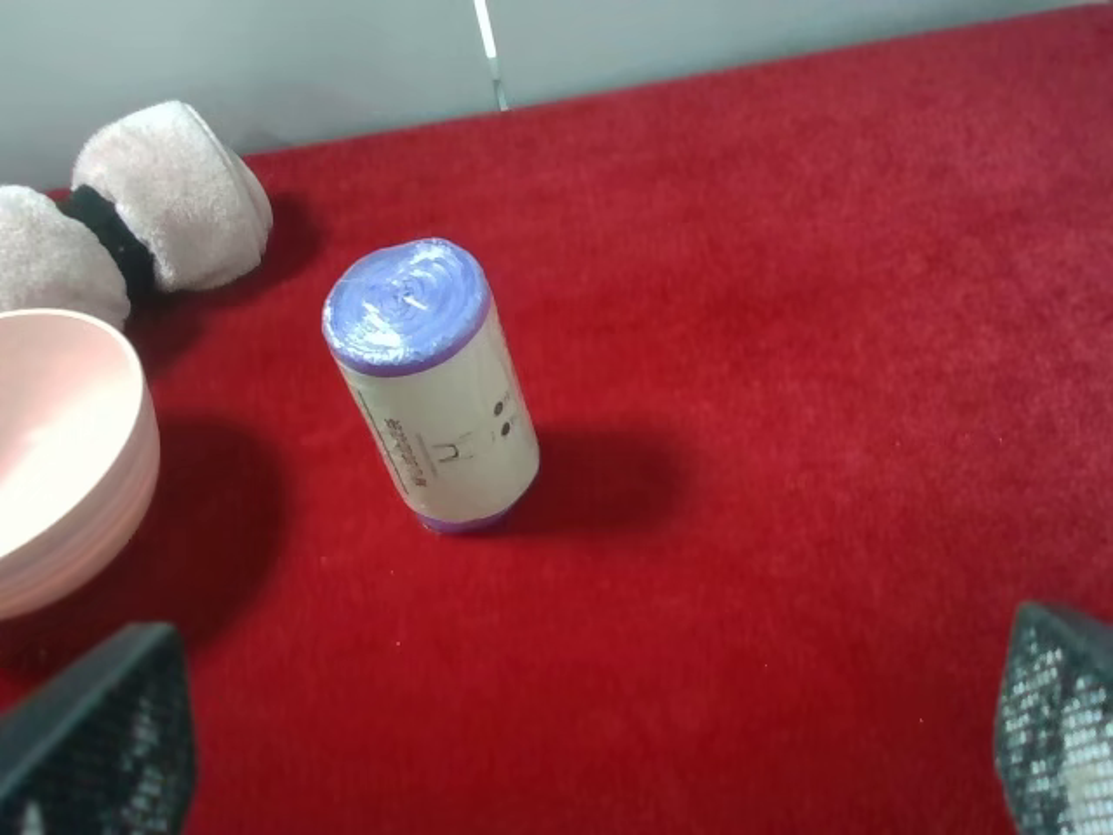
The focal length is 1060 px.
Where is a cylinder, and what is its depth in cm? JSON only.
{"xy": [433, 383], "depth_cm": 38.4}
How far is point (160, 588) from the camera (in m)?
0.47
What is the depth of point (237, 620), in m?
0.45
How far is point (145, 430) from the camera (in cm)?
44.3
